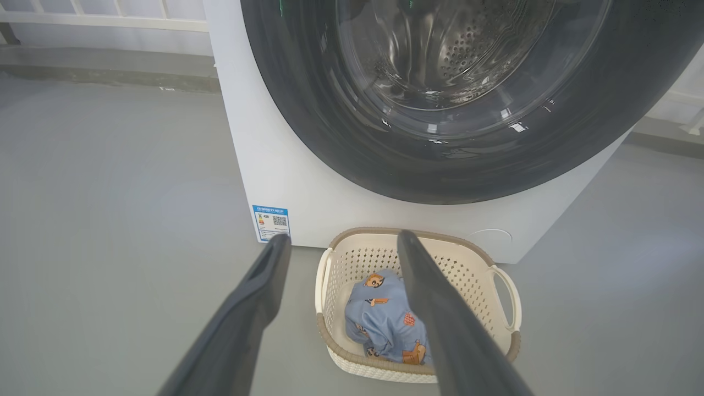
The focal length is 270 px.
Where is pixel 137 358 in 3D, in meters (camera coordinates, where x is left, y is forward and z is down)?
(0.327, 0.410, 0.258)

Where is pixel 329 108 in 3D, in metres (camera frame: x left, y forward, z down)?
(0.025, 0.339, -0.102)

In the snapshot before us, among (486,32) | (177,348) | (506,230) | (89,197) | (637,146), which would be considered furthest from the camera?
(637,146)

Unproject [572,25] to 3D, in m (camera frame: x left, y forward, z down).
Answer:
(-0.258, 0.304, -0.192)

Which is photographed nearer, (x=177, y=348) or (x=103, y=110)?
(x=177, y=348)

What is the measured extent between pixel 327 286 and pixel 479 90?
35.9cm

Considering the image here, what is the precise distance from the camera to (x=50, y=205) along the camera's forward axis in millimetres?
603

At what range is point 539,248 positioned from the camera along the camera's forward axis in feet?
2.149

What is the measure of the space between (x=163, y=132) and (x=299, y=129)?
73.5 cm

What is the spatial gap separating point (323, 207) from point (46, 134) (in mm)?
948

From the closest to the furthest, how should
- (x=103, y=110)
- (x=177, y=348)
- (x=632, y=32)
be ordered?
(x=632, y=32) < (x=177, y=348) < (x=103, y=110)

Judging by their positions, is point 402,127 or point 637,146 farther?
point 637,146

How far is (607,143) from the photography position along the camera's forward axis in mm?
328

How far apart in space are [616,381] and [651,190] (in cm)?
82.0

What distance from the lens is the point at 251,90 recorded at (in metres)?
0.351

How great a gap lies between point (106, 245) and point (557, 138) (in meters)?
0.807

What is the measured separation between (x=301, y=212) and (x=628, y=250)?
846 mm

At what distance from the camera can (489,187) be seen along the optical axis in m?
0.388

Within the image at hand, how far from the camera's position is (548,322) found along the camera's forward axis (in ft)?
1.700

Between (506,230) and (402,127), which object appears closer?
(402,127)

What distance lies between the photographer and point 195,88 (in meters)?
1.068

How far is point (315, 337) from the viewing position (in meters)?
0.461

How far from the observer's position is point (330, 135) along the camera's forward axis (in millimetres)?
357
